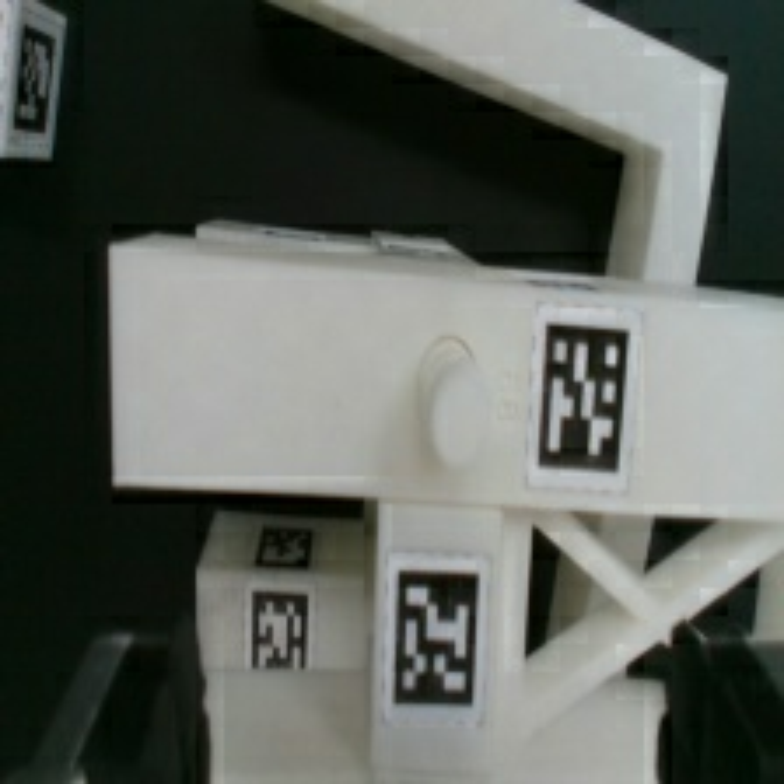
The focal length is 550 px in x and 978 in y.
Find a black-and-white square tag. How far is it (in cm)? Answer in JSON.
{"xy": [582, 390], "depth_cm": 13.2}
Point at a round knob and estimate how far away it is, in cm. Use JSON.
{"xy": [456, 397], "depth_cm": 11.4}
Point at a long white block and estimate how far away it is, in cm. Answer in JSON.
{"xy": [236, 369], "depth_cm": 12.5}
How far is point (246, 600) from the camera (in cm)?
20.5
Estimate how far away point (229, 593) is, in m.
0.204
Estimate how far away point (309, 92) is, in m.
0.214
